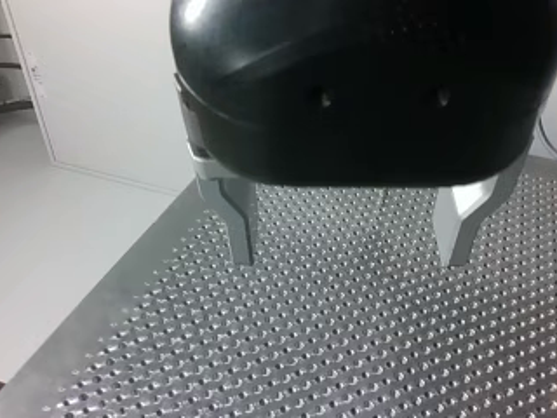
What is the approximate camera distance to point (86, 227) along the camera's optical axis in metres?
1.69

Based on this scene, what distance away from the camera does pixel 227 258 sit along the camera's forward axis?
0.62 metres

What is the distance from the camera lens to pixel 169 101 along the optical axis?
1.60m

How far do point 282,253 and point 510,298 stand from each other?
26.3 centimetres

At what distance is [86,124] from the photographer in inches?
70.42

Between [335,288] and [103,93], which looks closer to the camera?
[335,288]

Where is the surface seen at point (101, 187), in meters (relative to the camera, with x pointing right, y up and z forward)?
(-0.604, 0.074, 1.863)

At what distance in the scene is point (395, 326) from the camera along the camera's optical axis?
1.776 ft

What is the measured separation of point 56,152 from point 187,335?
1.58 meters

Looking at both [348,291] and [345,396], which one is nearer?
[345,396]

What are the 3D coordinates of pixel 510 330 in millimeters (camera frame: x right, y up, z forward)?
(244, -127, 541)

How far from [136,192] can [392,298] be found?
141.6 cm

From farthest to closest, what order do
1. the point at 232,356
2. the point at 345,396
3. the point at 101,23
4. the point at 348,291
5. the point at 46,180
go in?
the point at 46,180 > the point at 101,23 > the point at 348,291 > the point at 232,356 > the point at 345,396

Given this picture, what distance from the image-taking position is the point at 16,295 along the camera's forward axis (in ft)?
4.80

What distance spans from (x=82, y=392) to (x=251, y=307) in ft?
0.58

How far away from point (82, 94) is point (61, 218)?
1.295 feet

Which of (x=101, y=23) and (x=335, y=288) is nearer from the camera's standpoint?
(x=335, y=288)

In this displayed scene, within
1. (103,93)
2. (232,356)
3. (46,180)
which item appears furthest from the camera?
(46,180)

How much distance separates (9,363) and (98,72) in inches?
33.70

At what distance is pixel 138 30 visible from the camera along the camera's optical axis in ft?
4.92

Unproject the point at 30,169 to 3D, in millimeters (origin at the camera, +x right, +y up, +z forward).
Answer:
(-874, 137, 1939)

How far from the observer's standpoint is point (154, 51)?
1.52m

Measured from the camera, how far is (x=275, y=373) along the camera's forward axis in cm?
49.6
